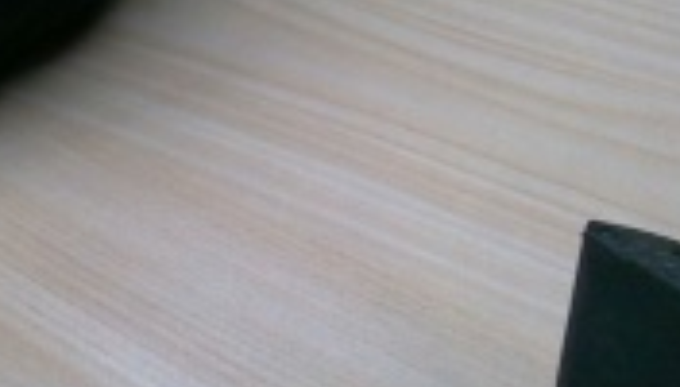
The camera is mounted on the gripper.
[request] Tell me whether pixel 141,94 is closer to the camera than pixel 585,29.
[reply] yes
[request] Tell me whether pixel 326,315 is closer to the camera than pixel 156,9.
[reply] yes
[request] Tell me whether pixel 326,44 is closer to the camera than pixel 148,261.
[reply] no
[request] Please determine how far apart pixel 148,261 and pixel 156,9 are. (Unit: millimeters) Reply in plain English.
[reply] Around 89 mm, point to point.
